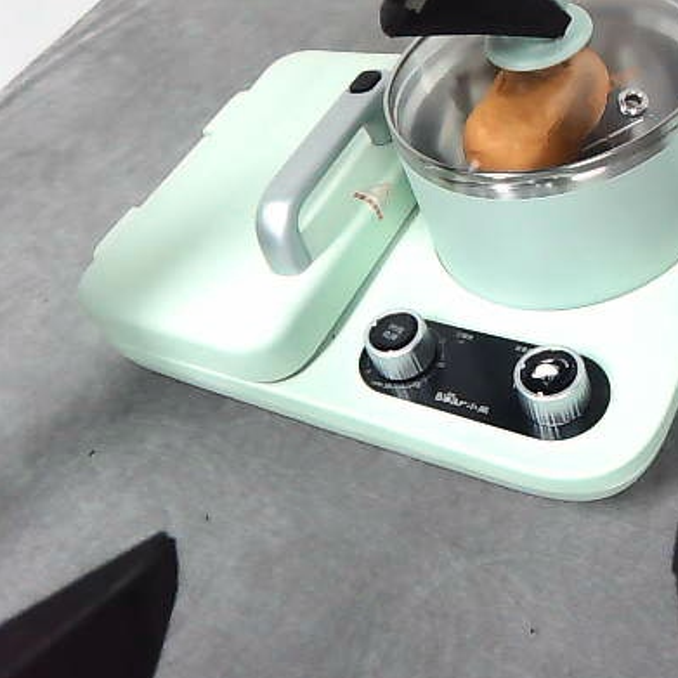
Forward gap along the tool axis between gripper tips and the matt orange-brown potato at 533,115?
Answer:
28.7 cm.
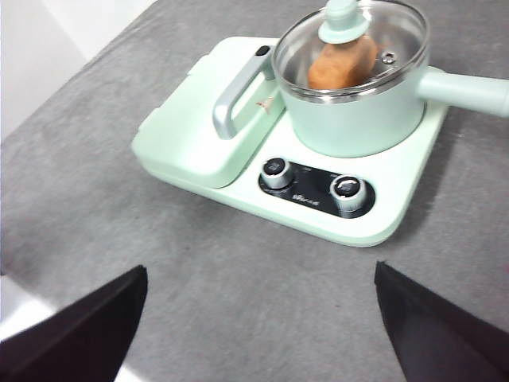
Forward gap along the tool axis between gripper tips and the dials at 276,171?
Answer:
27.0 cm.
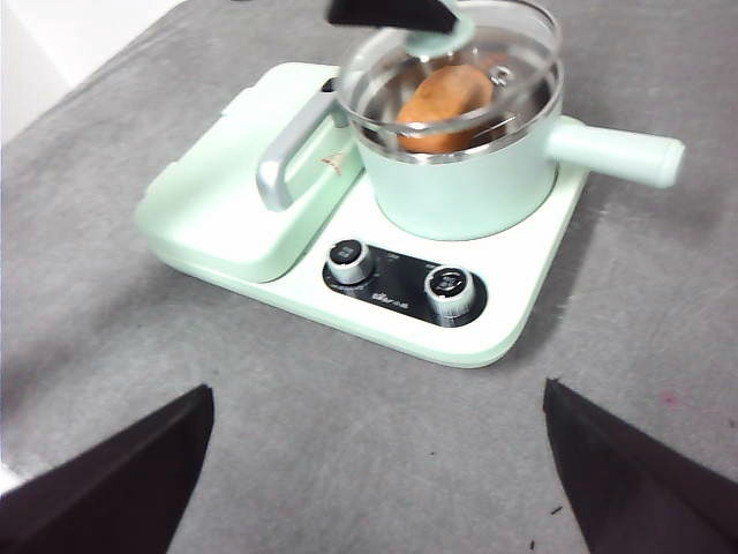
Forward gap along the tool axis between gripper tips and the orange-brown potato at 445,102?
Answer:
29.0 cm.
